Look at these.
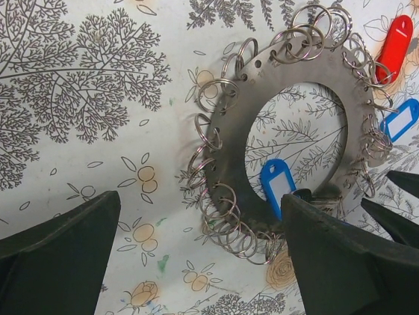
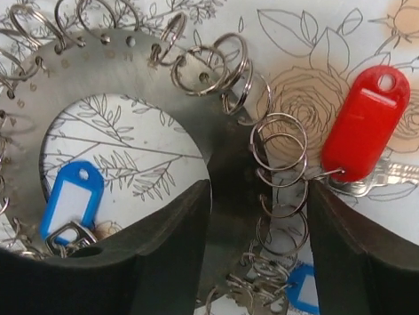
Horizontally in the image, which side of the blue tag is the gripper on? right
